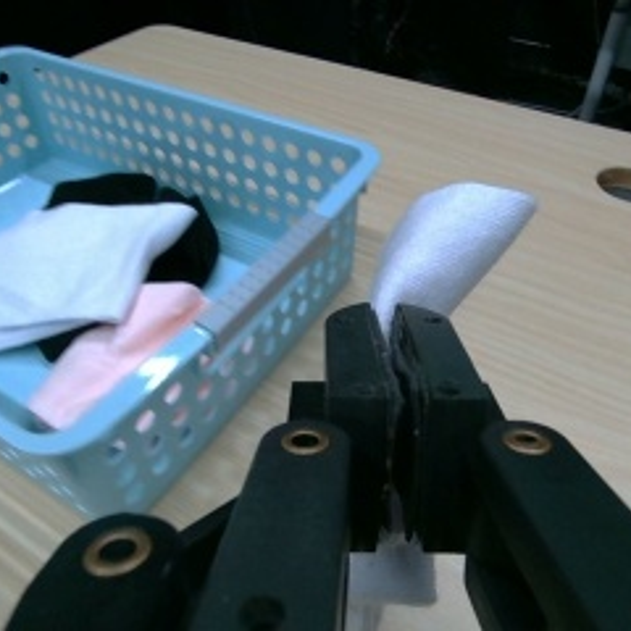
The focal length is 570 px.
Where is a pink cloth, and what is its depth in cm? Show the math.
Pixel: (111, 348)
Endpoints: (34, 414), (187, 285)
Size in pixels = sqrt((187 - 34)^2 + (414 - 285)^2) = 200 px
True size ≈ 9.3 cm
Depth = focal length * true size / size in pixels = 570 * 9.3 / 200 = 26.5 cm
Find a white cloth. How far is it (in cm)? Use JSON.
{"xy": [46, 280], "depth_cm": 29.6}
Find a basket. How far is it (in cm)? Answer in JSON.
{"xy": [40, 119], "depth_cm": 41.5}
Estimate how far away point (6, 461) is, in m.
0.256
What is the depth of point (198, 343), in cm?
19.6
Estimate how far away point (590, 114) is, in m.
1.558
